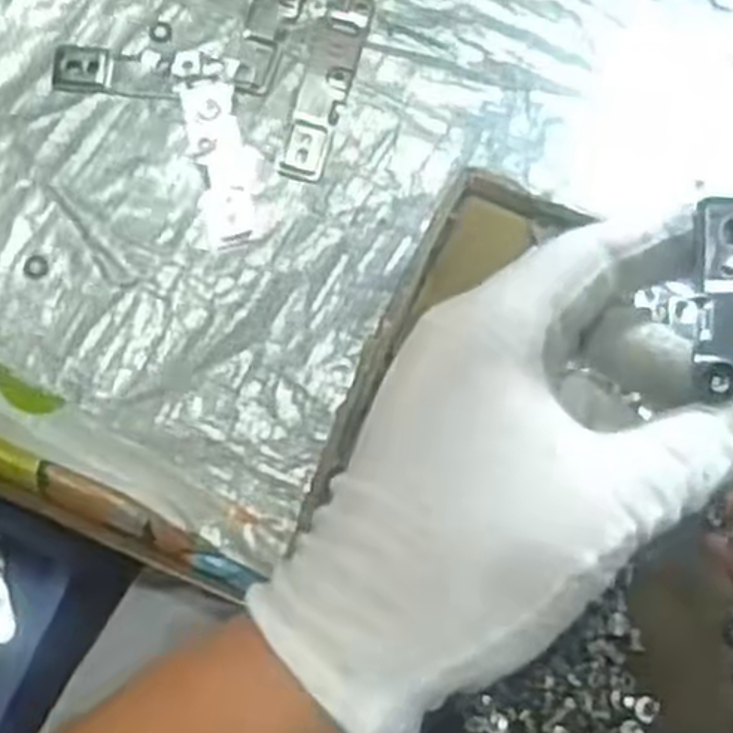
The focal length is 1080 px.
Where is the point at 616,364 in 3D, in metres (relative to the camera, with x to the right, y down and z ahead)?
(0.067, -0.001, 0.289)

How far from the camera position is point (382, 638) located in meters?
0.24

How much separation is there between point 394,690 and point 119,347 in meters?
0.24

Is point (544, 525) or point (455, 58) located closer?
point (544, 525)

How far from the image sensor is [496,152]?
0.45 m

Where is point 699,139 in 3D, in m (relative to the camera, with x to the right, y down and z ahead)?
(0.146, -0.099, 0.460)

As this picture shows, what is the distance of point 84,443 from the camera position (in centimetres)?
42.3

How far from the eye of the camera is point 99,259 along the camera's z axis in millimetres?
458

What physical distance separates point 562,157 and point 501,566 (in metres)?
0.25

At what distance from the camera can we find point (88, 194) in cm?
46.3

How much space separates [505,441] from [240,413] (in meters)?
0.20

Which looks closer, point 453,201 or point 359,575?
point 359,575

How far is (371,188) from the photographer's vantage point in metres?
0.46

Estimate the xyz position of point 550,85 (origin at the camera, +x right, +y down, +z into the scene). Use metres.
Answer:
(0.080, -0.122, 0.458)

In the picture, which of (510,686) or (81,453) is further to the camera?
(81,453)

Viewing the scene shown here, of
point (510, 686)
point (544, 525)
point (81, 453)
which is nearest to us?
point (544, 525)

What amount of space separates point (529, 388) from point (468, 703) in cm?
13.0

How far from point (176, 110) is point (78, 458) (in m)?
0.15

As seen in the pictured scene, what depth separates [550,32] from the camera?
0.46 metres

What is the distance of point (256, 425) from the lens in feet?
1.42

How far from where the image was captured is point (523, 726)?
0.34m

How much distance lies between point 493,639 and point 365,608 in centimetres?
2.9

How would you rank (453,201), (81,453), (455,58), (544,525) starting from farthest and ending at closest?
1. (455,58)
2. (81,453)
3. (453,201)
4. (544,525)
